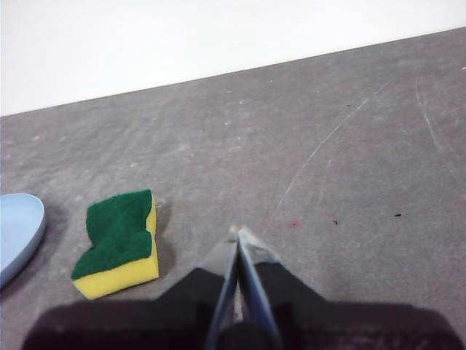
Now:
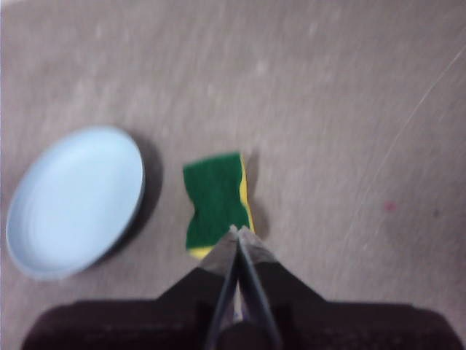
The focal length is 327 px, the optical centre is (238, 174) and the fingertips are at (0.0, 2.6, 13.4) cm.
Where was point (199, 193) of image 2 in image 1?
[100, 226]
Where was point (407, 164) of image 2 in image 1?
[306, 192]
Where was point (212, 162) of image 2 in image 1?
[121, 196]
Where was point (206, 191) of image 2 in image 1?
[108, 221]
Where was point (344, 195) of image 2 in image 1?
[252, 221]
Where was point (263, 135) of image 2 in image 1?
[179, 189]
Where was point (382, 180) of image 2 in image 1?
[286, 206]
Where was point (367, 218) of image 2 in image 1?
[274, 236]
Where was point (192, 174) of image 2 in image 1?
[97, 209]
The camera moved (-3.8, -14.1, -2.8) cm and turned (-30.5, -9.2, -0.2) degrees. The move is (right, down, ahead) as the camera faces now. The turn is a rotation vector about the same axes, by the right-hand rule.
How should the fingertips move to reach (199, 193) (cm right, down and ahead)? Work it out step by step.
Match in image 1: (100, 226)
Lens distortion: small
Without the rotation = (100, 226) rotated by (30.5, 9.2, 0.2) degrees = (153, 47)
Disparity in y = 47 - 193 = -146 px
Pixels from centre = 47 - 174 = -127 px
Depth = (focal length * move down - pixels from centre * move ahead) / disparity = (327 * (-14.1) - (-127) * (-2.8)) / (-146) = (-4610.7 - 355.6) / (-146) = -4966.3 / (-146) = 34.0 cm
Right of the camera = (x - centre x) * depth / focal length = (199 - 238) * 34.0 / 327 = -4.1 cm
Down from the camera = (y - centre y) * depth / focal length = (193 - 174) * 34.0 / 327 = 2.0 cm
From the fingertips = (right, down, depth) - fingertips = (-4.1, 2.0, 34.0) - (0.0, 2.6, 13.4) = (-4.1, -0.6, 20.6) cm
Between the fingers? no
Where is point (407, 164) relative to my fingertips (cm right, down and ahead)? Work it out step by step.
Match in image 1: (306, 192)
Lens distortion: small
Without the rotation = (306, 192) rotated by (30.5, 9.2, 0.2) degrees = (378, 1)
Disparity in y = 1 - 164 = -163 px
Pixels from centre = 1 - 174 = -173 px
Depth = (focal length * move down - pixels from centre * move ahead) / disparity = (327 * (-14.1) - (-173) * (-2.8)) / (-163) = (-4610.7 - 484.4) / (-163) = -5095.1 / (-163) = 31.3 cm
Right of the camera ~ 16.0 cm
Down from the camera ~ -0.9 cm
From the fingertips = (right, down, depth) - fingertips = (16.0, -0.9, 31.3) - (0.0, 2.6, 13.4) = (16.0, -3.5, 17.9) cm
Between the fingers? no
